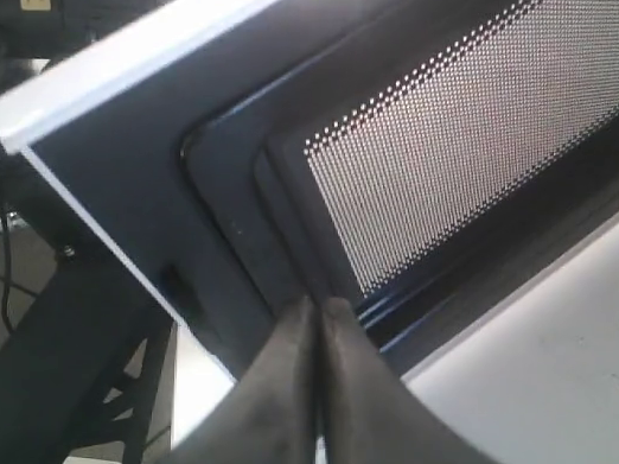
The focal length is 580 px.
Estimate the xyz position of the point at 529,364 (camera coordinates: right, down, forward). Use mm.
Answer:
(121, 72, 331)

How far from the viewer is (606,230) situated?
36.7 centimetres

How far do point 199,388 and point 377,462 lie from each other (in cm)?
33.1

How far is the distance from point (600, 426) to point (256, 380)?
0.272 m

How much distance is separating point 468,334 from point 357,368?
10.86 inches

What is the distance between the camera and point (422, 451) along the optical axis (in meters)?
0.070

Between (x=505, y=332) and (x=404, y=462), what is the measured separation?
11.75 inches

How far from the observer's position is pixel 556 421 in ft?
1.010

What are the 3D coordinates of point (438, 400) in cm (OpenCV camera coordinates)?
(7.1, 9.3, 33.5)

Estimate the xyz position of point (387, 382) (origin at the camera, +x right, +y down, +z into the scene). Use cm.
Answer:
(1.1, 2.2, 8.7)

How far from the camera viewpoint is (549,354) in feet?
1.086

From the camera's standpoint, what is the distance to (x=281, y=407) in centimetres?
7.9

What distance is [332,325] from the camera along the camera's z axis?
0.341ft

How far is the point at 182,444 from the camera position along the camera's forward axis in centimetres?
6.9

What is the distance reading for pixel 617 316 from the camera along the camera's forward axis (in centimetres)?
33.0

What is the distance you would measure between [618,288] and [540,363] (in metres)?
0.064

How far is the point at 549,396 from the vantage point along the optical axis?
31.6cm
